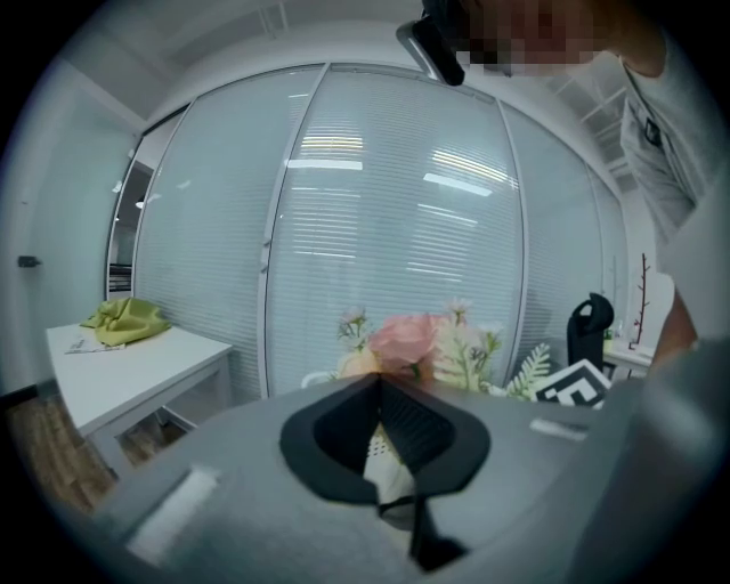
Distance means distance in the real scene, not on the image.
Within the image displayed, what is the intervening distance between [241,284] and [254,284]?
0.068 meters

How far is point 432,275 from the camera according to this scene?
25.80 inches

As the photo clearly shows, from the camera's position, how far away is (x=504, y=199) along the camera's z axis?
2.162 ft

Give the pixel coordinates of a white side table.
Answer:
(149, 358)

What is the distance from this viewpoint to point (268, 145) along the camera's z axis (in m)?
0.587

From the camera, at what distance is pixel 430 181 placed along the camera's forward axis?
0.642 m

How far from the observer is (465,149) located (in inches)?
25.31

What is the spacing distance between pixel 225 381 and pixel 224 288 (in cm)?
40.0

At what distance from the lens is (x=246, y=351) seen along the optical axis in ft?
1.998

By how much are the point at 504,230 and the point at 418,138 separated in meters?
0.596

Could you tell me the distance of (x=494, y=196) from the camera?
0.656 meters

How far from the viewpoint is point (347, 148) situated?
61.9 cm

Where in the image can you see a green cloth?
(124,319)

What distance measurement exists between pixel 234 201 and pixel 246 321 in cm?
52.6

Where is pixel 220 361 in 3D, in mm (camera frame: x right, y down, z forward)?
(-595, 285, 523)

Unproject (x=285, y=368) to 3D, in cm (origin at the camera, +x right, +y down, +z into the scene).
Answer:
(-35.5, 33.5, 63.8)
